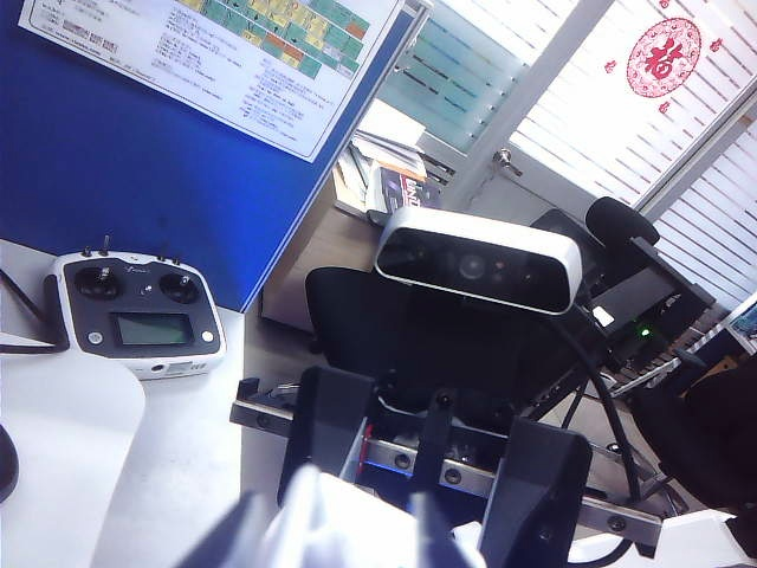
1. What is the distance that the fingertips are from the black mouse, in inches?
About 15.0 inches.
